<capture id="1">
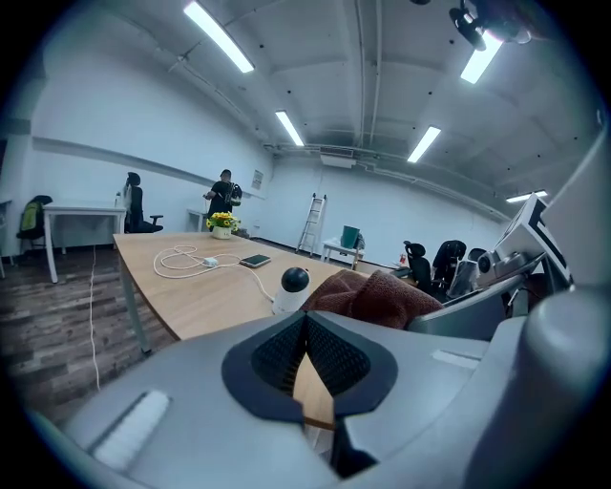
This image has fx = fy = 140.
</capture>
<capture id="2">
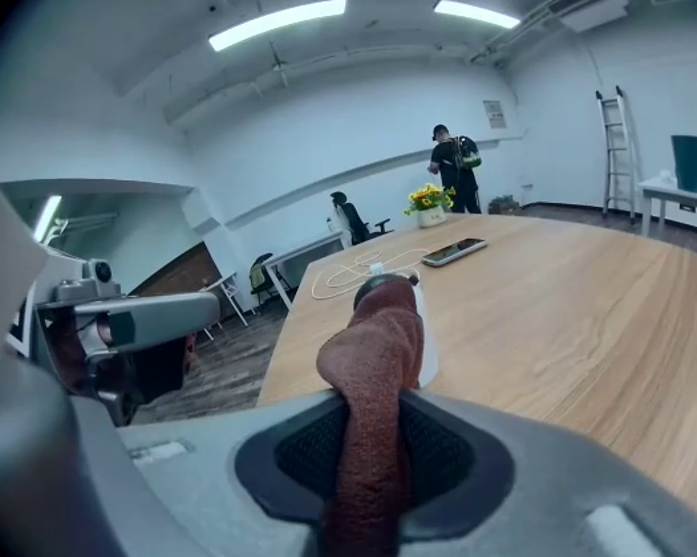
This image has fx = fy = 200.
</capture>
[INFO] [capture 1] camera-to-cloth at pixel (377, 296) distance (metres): 0.10
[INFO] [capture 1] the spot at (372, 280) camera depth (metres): 0.11
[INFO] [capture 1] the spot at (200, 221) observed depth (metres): 2.35
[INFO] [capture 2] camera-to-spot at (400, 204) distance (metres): 2.87
